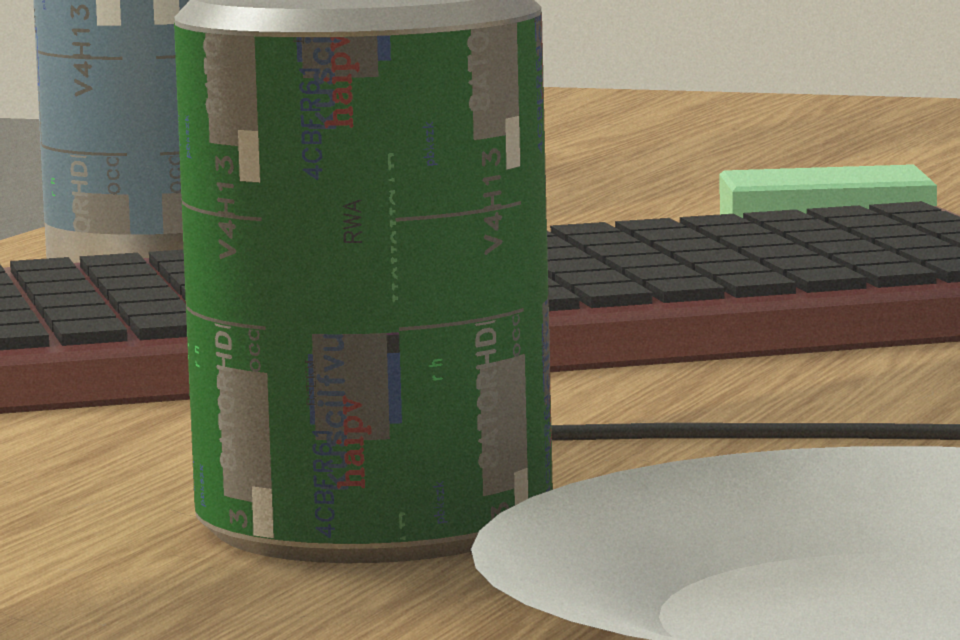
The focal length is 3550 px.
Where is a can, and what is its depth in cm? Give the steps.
Position in the image: (364, 271)
Opposite edges: (185, 283), (547, 275)
Apparent size = √((547 − 185)² + (283 − 275)²) = 362 px
Actual size ≈ 7.3 cm
Distance from the camera = focal length × actual size ÷ apparent size = 3550 × 7.3 ÷ 362 = 71.6 cm
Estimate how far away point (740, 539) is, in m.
0.68
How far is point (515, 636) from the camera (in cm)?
64.8
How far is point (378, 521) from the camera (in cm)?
69.7
